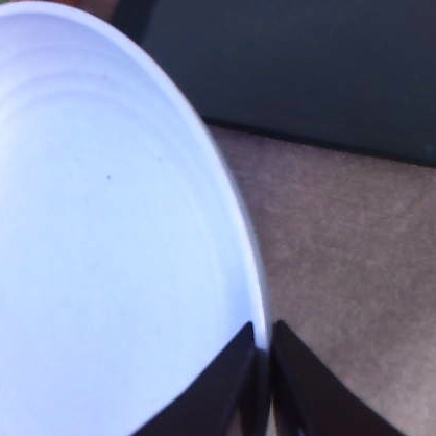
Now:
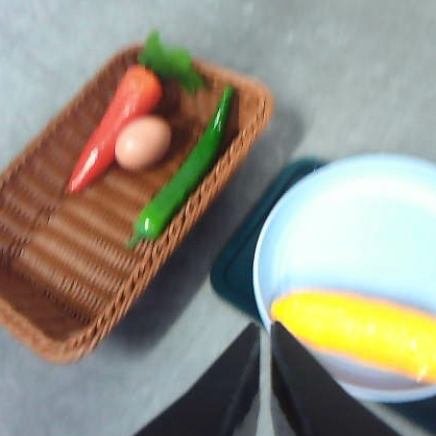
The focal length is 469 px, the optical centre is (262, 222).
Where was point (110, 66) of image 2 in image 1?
out of view
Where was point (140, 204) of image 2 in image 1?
out of view
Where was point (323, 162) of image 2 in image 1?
out of view
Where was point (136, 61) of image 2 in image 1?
out of view
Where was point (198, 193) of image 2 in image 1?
out of view
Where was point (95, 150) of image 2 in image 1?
out of view
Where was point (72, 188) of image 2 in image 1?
out of view
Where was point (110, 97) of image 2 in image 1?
out of view
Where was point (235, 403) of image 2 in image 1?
on the gripper
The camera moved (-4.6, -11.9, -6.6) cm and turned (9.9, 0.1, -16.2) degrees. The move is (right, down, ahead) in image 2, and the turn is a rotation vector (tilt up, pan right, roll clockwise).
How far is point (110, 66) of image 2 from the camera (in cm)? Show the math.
Match in image 1: out of view, so can't triangulate
Depth ≈ 49.4 cm
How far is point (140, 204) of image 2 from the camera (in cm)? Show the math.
Match in image 1: out of view, so can't triangulate
Depth ≈ 46.3 cm
